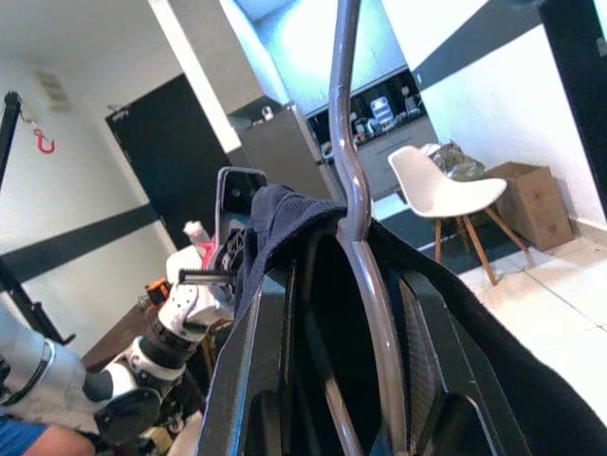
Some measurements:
<question>what's the real distance the spot at pixel 387,370 to the spot at pixel 160,315</question>
<answer>~13.8 inches.</answer>
<question>The spot at pixel 466,378 — depth?</question>
<answer>~2.6 inches.</answer>
<question>does the spot at pixel 410,410 exceed 1.3 inches in distance from the camera
True or false?</question>
<answer>True.</answer>
<question>The spot at pixel 335,375 is how far from the camera?</question>
<answer>~3.9 inches.</answer>
<question>Need to know the nearer one: the spot at pixel 387,370 or the spot at pixel 160,315.</question>
<answer>The spot at pixel 387,370.</answer>
<question>Give me the difference in range between the spot at pixel 424,277 and the spot at pixel 467,427, the first being farther.</question>
<answer>~0.8 inches.</answer>
